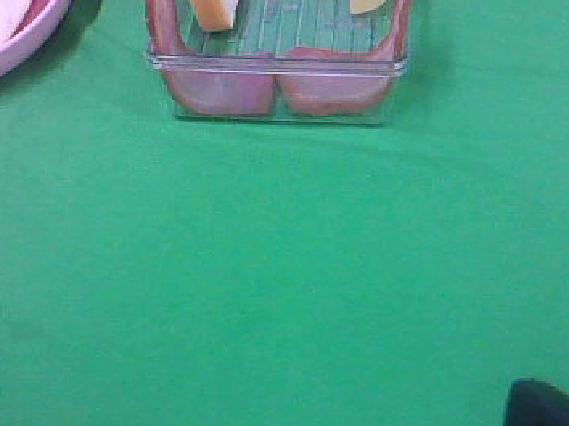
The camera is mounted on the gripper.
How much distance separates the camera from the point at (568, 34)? That's 18.4 inches.
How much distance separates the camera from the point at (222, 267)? That's 15.1 inches.
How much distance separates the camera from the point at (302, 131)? That's 17.0 inches.
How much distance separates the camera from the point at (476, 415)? That's 13.3 inches.
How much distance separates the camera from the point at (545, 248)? That's 15.1 inches.
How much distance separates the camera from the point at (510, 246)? That's 15.2 inches.
